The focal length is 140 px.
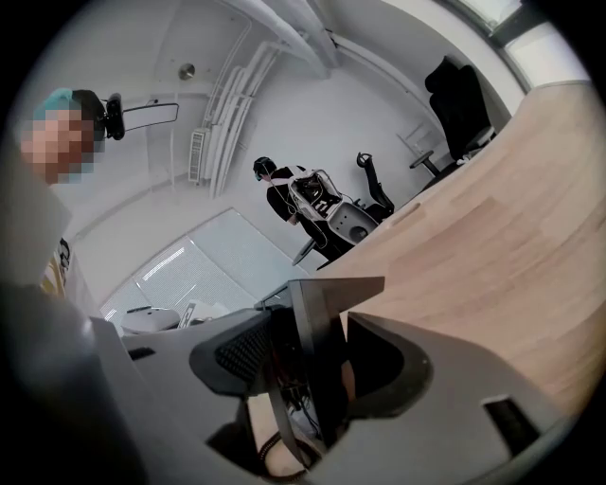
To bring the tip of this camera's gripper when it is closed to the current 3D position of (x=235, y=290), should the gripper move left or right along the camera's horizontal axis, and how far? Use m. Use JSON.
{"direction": "left", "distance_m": 1.057}

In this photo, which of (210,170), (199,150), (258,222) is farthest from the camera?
(258,222)

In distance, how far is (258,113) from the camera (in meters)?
1.739

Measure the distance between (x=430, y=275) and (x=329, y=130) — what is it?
6.715ft

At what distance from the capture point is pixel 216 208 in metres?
2.452

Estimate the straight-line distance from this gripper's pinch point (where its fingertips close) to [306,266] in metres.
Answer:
2.860

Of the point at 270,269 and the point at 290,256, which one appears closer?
the point at 270,269

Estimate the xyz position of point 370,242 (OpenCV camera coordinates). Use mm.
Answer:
(215, -3, 453)

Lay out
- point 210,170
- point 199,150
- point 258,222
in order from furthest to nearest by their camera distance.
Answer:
point 258,222, point 210,170, point 199,150

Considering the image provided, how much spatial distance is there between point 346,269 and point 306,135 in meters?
2.008

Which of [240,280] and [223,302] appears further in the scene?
[240,280]

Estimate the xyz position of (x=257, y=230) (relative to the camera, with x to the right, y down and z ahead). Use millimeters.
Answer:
(-979, -245, 2775)

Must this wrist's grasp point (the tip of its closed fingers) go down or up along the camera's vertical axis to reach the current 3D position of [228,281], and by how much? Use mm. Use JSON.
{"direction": "down", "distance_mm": 538}

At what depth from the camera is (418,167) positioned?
1358mm

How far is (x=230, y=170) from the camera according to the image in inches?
98.71

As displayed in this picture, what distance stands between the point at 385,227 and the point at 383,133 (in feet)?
5.539

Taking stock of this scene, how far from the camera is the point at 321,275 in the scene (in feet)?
2.053

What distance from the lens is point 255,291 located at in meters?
2.139

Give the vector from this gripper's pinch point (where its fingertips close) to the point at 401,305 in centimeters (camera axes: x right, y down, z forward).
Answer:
(16.2, 4.8, 9.0)

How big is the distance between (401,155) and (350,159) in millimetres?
643

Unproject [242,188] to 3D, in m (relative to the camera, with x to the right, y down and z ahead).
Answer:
(-1.252, -1.070, 2.611)

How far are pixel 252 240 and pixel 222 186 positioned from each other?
1204mm

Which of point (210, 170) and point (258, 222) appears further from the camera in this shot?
point (258, 222)

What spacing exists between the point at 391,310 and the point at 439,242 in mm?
149

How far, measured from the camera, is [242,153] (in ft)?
7.302

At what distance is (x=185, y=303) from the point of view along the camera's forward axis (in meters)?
1.484

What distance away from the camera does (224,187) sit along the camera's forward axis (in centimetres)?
276.5
